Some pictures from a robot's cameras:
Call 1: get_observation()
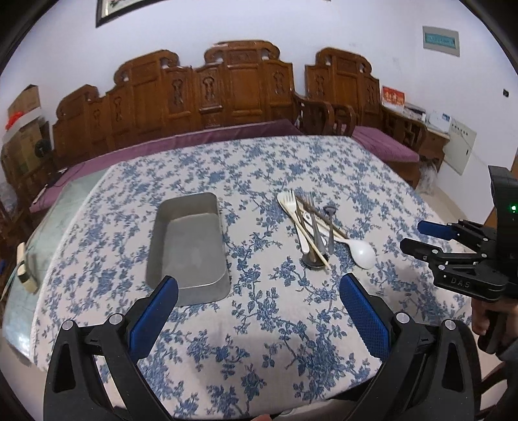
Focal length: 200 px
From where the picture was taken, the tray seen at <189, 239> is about 14 in away.
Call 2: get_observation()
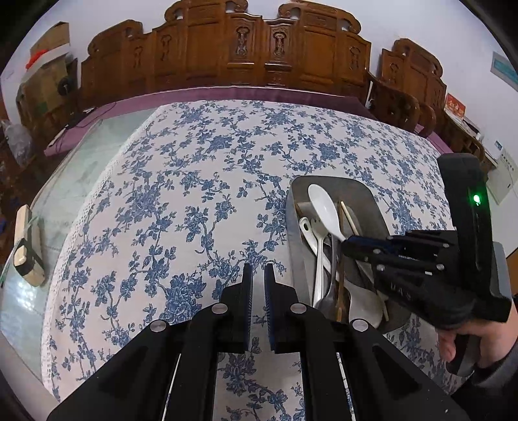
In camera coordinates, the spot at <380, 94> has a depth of 31 in.
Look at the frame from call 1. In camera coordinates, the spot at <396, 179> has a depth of 21 in.
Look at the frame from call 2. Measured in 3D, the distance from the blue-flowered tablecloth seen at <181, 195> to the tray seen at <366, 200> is 11 in.
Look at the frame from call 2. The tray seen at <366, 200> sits 10 in from the camera.
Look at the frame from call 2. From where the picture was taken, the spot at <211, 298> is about 8 in away.
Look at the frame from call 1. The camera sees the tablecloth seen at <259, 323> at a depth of 10 in.
